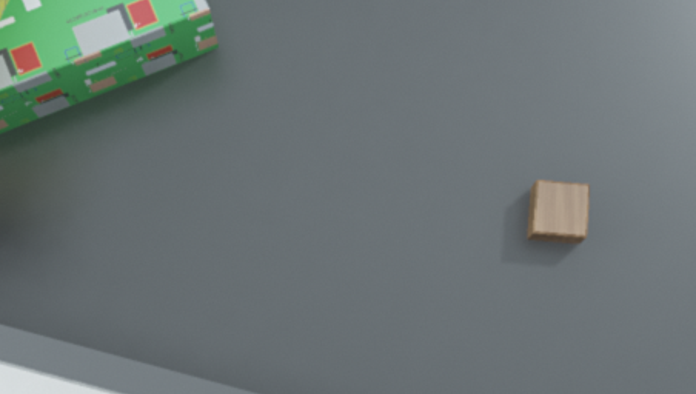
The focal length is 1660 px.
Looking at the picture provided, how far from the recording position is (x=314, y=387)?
839mm

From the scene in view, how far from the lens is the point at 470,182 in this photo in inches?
33.71

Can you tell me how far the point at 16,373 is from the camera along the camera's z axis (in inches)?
33.10

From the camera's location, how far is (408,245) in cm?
85.1

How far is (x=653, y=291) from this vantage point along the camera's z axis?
2.784 ft

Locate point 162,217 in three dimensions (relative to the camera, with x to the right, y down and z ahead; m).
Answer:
(-0.094, 0.010, 0.851)

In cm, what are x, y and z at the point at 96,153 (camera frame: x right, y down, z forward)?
(-12.8, -2.2, 85.6)

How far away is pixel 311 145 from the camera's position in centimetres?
85.8

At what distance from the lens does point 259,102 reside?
2.826 ft

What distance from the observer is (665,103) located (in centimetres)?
86.5

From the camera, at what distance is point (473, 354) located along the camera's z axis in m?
0.842
